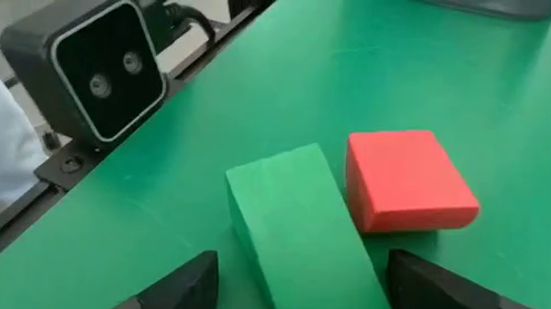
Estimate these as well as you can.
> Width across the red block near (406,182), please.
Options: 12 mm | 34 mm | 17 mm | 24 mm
34 mm
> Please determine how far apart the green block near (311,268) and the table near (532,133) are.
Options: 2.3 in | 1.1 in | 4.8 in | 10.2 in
4.8 in
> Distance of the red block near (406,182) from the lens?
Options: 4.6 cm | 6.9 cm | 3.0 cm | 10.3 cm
10.3 cm
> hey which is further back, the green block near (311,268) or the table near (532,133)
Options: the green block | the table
the table
